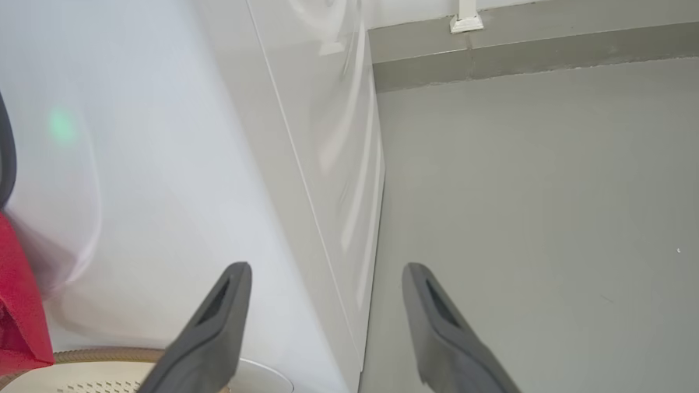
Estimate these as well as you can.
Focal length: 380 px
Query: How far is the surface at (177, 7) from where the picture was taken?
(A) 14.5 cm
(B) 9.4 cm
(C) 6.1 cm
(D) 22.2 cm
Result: (A)
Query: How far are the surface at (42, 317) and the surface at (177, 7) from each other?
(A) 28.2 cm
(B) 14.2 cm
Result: (A)
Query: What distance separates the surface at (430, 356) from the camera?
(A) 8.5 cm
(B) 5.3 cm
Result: (A)
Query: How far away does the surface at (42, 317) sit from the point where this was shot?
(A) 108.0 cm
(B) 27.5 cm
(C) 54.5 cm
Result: (B)
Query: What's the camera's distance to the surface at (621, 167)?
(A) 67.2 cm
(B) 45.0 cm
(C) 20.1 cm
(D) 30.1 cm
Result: (A)
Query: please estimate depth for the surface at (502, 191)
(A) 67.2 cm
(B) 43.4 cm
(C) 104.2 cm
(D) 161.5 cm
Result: (A)
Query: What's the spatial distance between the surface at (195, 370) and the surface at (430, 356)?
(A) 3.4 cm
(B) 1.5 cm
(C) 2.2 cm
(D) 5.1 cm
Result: (D)
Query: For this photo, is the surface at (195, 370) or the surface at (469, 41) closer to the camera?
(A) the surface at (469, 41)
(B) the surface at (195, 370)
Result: (B)
